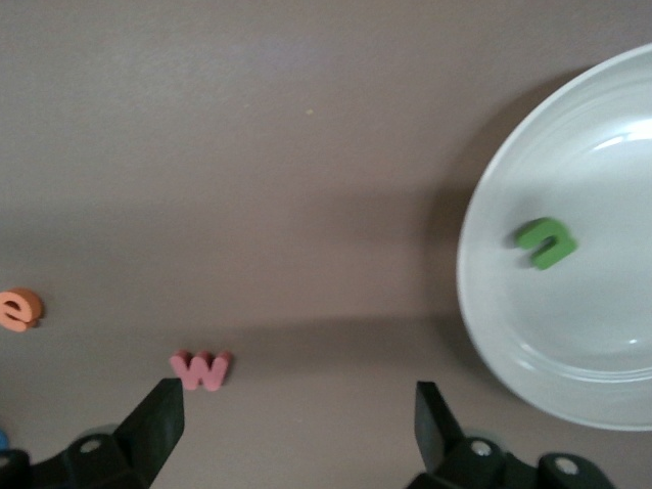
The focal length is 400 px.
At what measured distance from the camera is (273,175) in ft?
0.72

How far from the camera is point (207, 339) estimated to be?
0.25 meters

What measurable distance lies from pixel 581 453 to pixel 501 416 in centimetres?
5.9

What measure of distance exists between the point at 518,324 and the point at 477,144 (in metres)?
0.10

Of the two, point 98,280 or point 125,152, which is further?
point 98,280

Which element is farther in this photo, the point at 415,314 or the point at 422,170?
the point at 415,314

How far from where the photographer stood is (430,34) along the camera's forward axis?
0.20m

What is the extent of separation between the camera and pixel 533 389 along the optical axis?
22.1cm

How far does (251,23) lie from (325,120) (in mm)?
60

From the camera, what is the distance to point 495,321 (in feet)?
0.71

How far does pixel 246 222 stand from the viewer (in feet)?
0.74

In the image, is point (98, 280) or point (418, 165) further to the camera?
point (98, 280)

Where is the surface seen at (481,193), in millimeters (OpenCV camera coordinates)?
(76, -25, 191)

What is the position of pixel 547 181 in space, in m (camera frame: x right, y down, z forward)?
(0.114, -0.032, 0.203)

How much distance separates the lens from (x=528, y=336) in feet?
0.73

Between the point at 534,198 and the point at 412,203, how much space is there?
6.3 centimetres

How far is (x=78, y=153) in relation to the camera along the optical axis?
0.731ft

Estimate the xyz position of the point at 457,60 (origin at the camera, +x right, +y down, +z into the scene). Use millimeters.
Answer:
(66, -92, 197)

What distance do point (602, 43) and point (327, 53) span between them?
0.14 m

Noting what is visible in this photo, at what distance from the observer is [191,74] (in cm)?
20.8

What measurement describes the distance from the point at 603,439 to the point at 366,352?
0.523 ft
